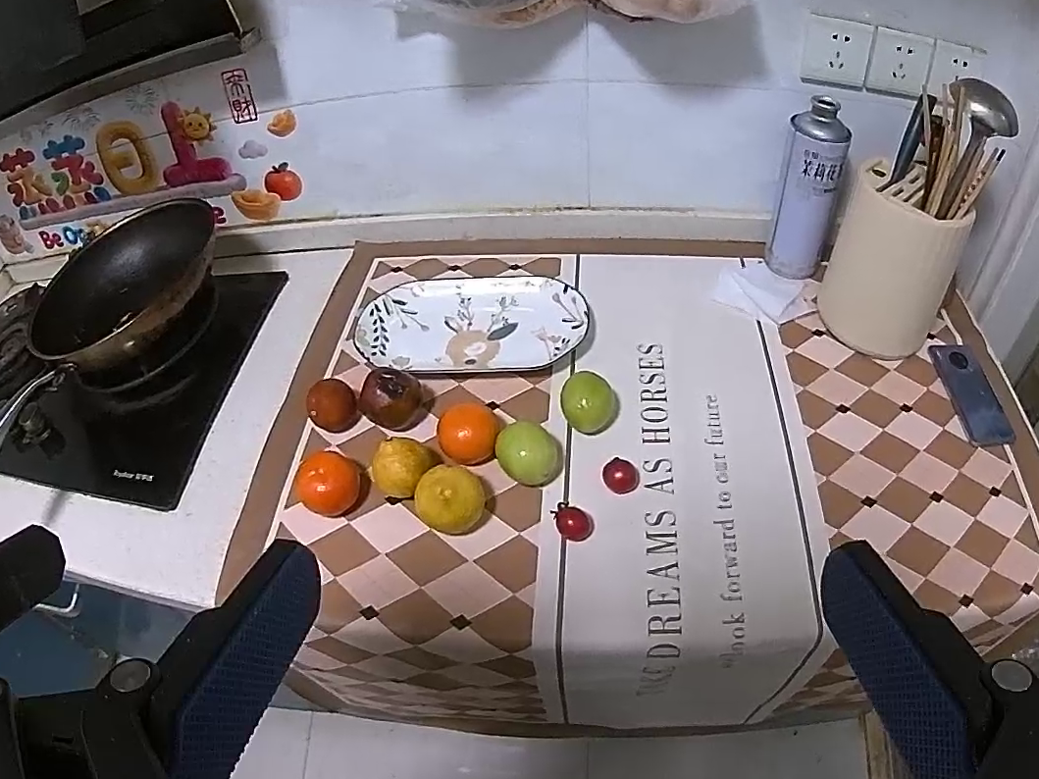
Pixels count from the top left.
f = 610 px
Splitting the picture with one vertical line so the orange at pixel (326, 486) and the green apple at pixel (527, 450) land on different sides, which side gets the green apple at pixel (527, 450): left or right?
right
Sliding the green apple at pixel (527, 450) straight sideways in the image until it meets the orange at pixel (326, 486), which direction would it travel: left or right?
left
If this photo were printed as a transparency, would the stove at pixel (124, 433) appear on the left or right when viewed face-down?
right
